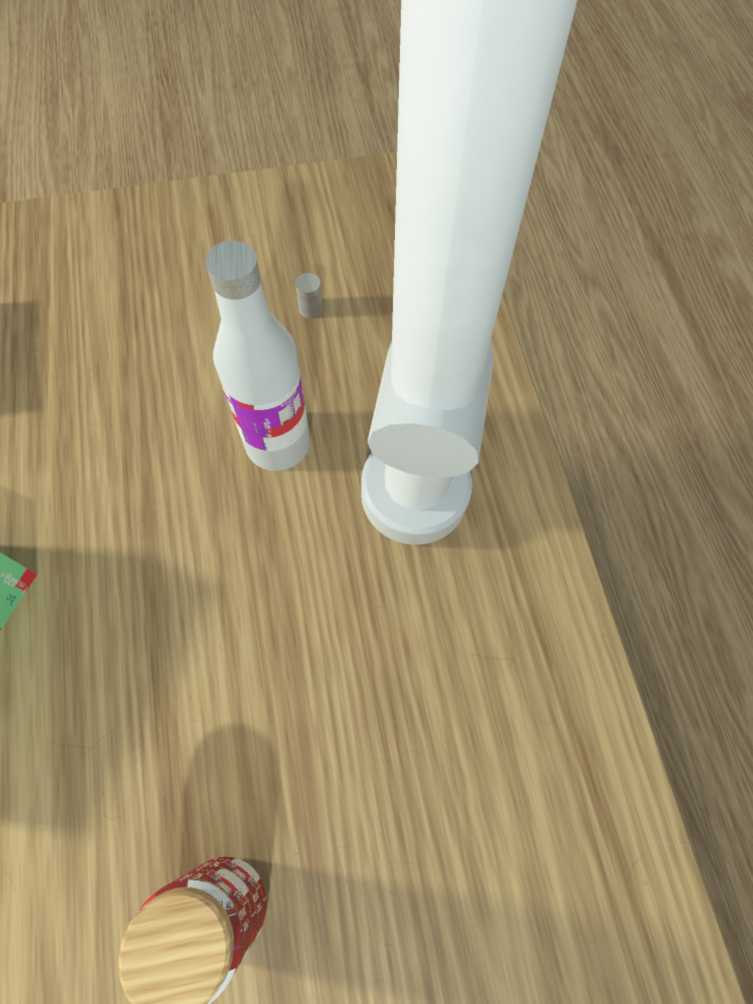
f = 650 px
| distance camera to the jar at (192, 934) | 34.2 centimeters |
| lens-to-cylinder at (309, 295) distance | 62.2 centimeters |
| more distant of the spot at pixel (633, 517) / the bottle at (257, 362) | the spot at pixel (633, 517) |
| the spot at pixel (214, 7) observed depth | 223.9 centimeters |
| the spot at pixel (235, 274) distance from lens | 38.3 centimeters |
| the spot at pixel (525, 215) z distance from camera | 191.2 centimeters |
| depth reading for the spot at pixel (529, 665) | 52.9 centimeters |
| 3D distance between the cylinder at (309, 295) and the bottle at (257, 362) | 20.4 centimeters |
